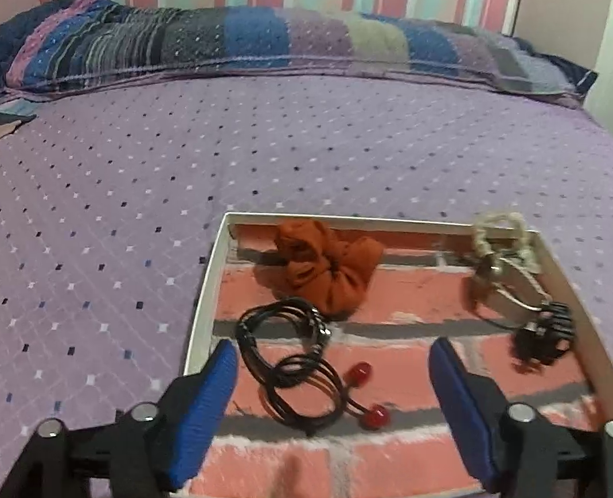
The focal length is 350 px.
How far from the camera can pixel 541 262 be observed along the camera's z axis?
0.318 m

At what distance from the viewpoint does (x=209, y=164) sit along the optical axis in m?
0.449

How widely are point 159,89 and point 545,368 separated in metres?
0.862

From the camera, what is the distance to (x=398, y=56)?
2.708 feet

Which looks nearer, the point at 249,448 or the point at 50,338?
the point at 249,448

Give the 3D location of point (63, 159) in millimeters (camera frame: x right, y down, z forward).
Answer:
(-388, -140, 453)

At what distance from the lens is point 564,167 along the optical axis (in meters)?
0.550

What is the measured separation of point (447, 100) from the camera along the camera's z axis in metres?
0.762

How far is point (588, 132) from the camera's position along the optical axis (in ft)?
2.605

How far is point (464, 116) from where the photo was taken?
0.684m

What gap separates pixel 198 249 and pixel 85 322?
0.424ft

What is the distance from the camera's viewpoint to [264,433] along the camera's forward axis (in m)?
0.203

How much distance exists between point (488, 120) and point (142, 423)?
83.7 centimetres

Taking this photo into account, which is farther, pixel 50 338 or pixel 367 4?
pixel 367 4

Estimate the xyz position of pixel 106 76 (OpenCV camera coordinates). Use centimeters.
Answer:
(-51.9, -43.5, 72.0)

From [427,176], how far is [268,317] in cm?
30.5

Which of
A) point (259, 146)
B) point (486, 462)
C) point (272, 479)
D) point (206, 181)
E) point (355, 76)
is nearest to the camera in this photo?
point (486, 462)

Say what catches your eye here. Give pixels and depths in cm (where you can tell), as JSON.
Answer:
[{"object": "striped pillow", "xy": [245, 39], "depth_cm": 76.2}, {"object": "cream braided band", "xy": [499, 230]}, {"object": "shallow tray", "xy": [211, 275], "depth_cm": 26.9}, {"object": "purple dotted bedspread", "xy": [72, 245], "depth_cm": 32.1}, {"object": "orange scrunchie", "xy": [322, 265], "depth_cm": 27.6}, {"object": "white watch", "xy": [505, 283]}]
